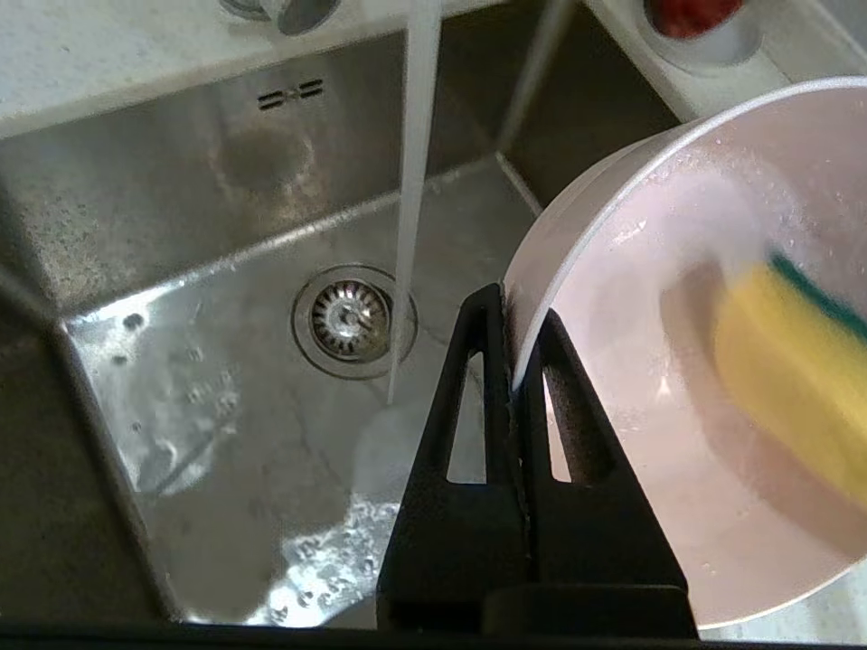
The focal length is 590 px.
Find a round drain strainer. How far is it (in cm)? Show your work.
Position in the image: (342, 310)
Endpoints: (340, 377), (344, 265)
Span in pixels = sqrt((344 - 340)^2 + (377 - 265)^2) = 112 px
True span: about 11.2 cm
Distance = focal length * true span / span in pixels = 590 * 11.2 / 112 = 59.0 cm
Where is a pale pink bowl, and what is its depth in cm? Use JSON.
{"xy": [844, 170], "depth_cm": 14.5}
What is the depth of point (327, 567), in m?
0.487
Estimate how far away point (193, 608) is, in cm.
45.9
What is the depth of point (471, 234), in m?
0.619
